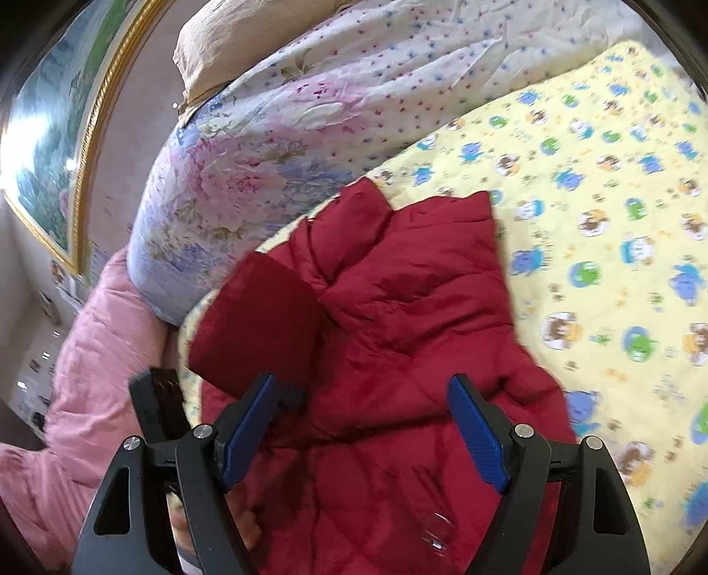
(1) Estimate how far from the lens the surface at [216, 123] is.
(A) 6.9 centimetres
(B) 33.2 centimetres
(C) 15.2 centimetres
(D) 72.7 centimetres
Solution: (B)
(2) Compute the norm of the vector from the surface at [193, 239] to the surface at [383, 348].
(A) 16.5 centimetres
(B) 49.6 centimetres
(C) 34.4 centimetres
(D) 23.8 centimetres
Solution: (B)
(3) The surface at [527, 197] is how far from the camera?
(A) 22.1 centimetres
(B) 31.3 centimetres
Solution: (A)
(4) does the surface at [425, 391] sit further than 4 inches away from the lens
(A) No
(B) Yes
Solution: (B)
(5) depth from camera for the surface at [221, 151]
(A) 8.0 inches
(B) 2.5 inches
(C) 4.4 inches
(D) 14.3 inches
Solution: (D)
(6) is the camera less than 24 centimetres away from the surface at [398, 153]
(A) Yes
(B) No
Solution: (B)
